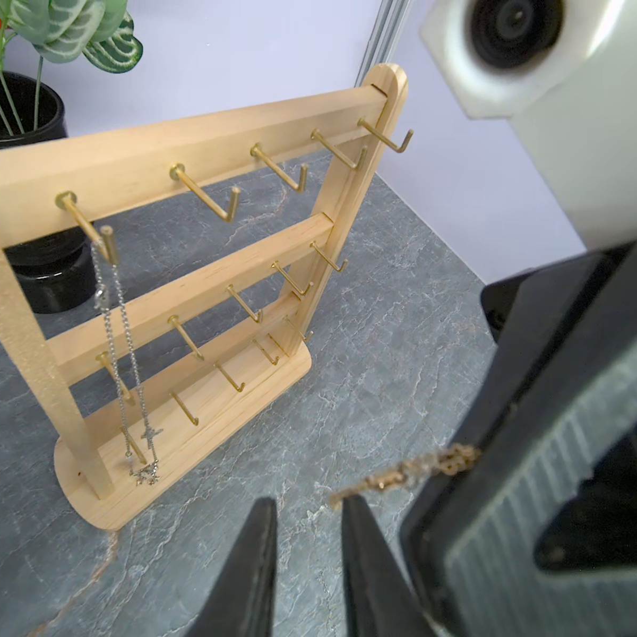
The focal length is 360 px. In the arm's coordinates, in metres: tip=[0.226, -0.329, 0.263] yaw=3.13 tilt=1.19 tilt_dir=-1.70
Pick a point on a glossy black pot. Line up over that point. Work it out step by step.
Glossy black pot: at (56, 277)
Going straight down, the gripper lands at: (214, 596)
Error right in the picture ≈ -0.189 m
Error up in the picture ≈ 0.222 m
Picture right, in the arm's axes = (cos(yaw), sin(yaw)) = (cos(3.13), sin(3.13)) = (-1.000, 0.012)
Picture up, in the arm's axes = (-sin(yaw), cos(yaw)) = (-0.012, -1.000)
Move = error right * picture right + error up * picture up = -0.189 * (-1.000, 0.012) + 0.222 * (-0.012, -1.000) = (0.186, -0.224) m
Goal = tip + move = (0.226, -0.329) + (0.186, -0.224) = (0.412, -0.553) m
Length of the move = sqrt(0.186^2 + (-0.224)^2) = 0.291 m
Lined up already (within 0.02 m)? 0.291 >= 0.02, so no
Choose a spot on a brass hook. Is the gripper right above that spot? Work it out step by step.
Brass hook: at (179, 175)
Going straight down, the gripper lands at: (214, 596)
Error right in the picture ≈ -0.054 m
Error up in the picture ≈ 0.103 m
Picture right, in the arm's axes = (cos(yaw), sin(yaw)) = (cos(3.13), sin(3.13)) = (-1.000, 0.012)
Picture up, in the arm's axes = (-sin(yaw), cos(yaw)) = (-0.012, -1.000)
Move = error right * picture right + error up * picture up = -0.054 * (-1.000, 0.012) + 0.103 * (-0.012, -1.000) = (0.053, -0.104) m
Goal = tip + move = (0.226, -0.329) + (0.053, -0.104) = (0.279, -0.433) m
Length of the move = sqrt(0.053^2 + (-0.104)^2) = 0.117 m
Lined up (within 0.02 m)? 0.117 >= 0.02, so no
